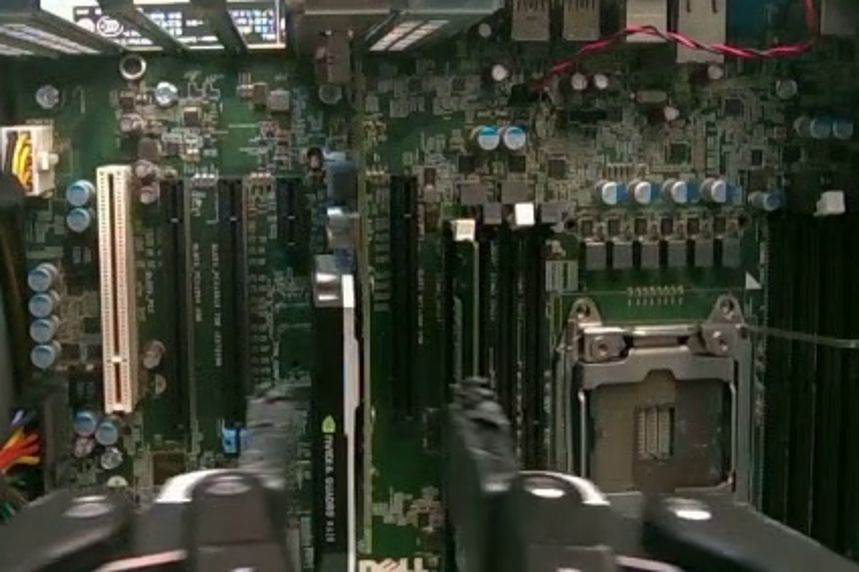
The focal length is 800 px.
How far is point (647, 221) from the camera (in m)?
0.295
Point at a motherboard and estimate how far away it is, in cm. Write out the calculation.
Position in the image: (526, 211)
Edge pixels: (46, 378), (775, 264)
Apparent size = sqrt((775 - 46)^2 + (378 - 264)^2) = 738 px
Real size: about 27.4 cm
Distance = focal length * real size / apparent size = 800 * 27.4 / 738 = 29.7 cm
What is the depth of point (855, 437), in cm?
30.3
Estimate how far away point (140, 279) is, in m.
0.287
